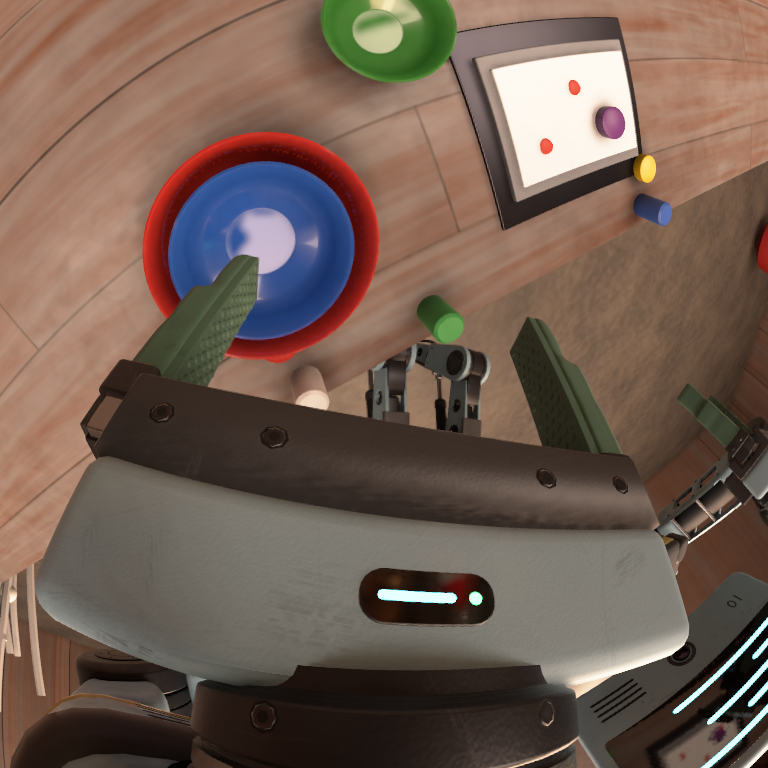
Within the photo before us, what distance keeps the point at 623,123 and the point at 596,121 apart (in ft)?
0.116

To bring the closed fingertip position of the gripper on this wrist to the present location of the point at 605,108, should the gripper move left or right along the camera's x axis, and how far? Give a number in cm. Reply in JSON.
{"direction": "right", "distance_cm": 23.8}

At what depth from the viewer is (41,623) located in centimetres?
186.0

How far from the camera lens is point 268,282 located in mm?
321

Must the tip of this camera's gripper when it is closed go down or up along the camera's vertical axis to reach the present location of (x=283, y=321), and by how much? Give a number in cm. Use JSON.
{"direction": "up", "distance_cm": 2.2}

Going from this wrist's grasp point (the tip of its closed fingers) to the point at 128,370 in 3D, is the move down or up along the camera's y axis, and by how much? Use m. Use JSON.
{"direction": "down", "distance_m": 0.029}

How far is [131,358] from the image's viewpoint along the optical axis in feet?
1.079

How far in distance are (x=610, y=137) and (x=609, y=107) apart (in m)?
0.036

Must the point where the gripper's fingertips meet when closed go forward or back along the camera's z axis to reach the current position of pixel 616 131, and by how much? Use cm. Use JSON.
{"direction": "forward", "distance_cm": 15.0}

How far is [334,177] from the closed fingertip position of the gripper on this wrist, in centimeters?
18.4

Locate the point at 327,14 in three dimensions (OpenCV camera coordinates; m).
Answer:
(-0.042, -0.273, 0.182)

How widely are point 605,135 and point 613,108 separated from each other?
0.035 metres

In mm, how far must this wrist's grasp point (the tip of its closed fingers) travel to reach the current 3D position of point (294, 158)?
197

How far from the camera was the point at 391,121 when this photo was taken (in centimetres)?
28.1

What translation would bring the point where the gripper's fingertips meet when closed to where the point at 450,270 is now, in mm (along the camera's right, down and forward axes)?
(68, -91, 245)

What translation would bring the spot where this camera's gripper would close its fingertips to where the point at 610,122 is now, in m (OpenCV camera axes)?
(0.244, -0.254, 0.143)

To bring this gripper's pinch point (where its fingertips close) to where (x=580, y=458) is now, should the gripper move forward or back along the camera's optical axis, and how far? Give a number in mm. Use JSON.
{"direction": "back", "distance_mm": 77}

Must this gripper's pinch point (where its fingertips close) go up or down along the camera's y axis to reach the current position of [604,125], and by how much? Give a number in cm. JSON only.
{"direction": "up", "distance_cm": 25.0}

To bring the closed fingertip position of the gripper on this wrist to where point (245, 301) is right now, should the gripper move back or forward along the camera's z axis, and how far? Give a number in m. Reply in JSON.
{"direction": "back", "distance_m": 0.018}

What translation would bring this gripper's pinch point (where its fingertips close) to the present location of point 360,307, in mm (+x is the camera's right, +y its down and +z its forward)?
(-28, -48, 238)
